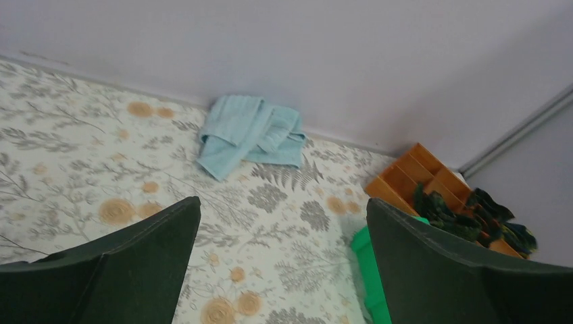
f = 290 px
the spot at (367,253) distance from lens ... 46 centimeters.
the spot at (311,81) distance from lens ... 58 centimeters.
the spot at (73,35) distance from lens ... 45 centimeters.
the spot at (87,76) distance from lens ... 49 centimeters.
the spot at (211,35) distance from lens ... 48 centimeters.
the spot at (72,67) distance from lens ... 48 centimeters.
